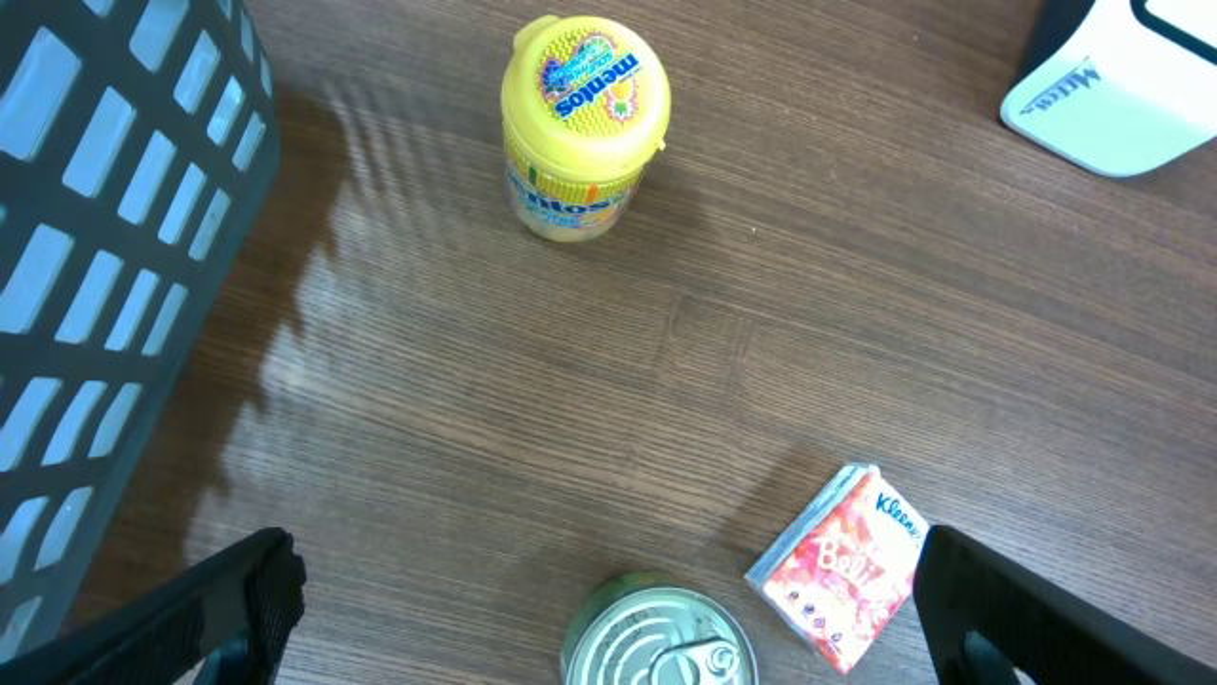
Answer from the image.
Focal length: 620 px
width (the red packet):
7.0 centimetres
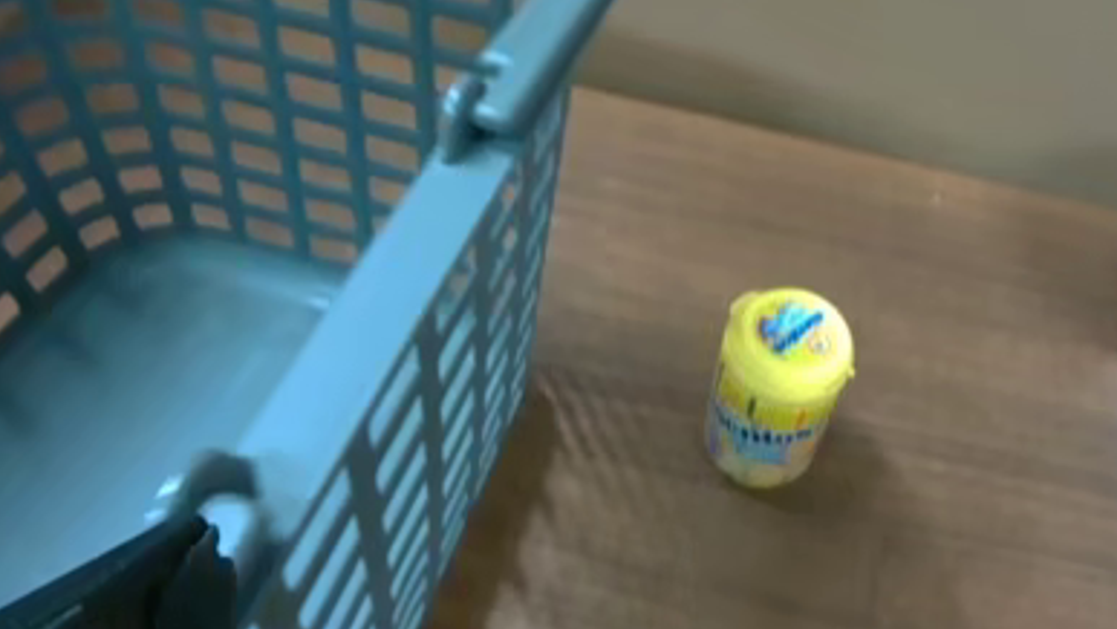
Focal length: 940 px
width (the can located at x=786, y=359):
5.2 centimetres
